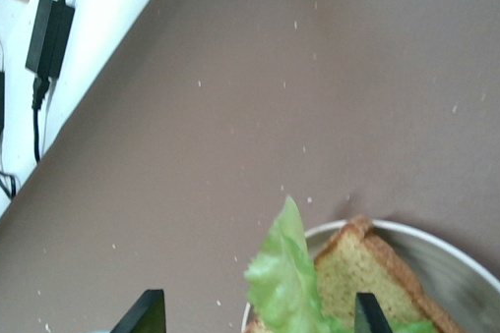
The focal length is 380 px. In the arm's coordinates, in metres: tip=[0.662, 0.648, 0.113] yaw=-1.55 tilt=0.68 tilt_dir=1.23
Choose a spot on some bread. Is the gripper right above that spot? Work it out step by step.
Bread: pixel (356, 262)
Where the gripper would land: (291, 296)
Error right in the picture: about 0.010 m
Error up in the picture: about 0.011 m
Picture right, in the arm's axes = (cos(yaw), sin(yaw)) = (cos(-1.55), sin(-1.55)) = (0.021, -1.000)
Picture up, in the arm's axes = (-sin(yaw), cos(yaw)) = (1.000, 0.021)
Move = error right * picture right + error up * picture up = 0.010 * (0.021, -1.000) + 0.011 * (1.000, 0.021) = (0.011, -0.010) m
Goal = tip + move = (0.662, 0.648) + (0.011, -0.010) = (0.673, 0.638) m
Length of the move = sqrt(0.011^2 + (-0.010)^2) = 0.015 m
Lined up (within 0.02 m)? 0.015 < 0.02, so yes
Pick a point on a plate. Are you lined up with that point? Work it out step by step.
Plate: pixel (455, 280)
Where the gripper would land: (291, 296)
Error right in the picture: about 0.056 m
Error up in the picture: about 0.001 m
Picture right, in the arm's axes = (cos(yaw), sin(yaw)) = (cos(-1.55), sin(-1.55)) = (0.021, -1.000)
Picture up, in the arm's axes = (-sin(yaw), cos(yaw)) = (1.000, 0.021)
Move = error right * picture right + error up * picture up = 0.056 * (0.021, -1.000) + 0.001 * (1.000, 0.021) = (0.002, -0.056) m
Goal = tip + move = (0.662, 0.648) + (0.002, -0.056) = (0.664, 0.592) m
Length of the move = sqrt(0.002^2 + (-0.056)^2) = 0.056 m
Lined up (within 0.02 m)? 0.056 >= 0.02, so no
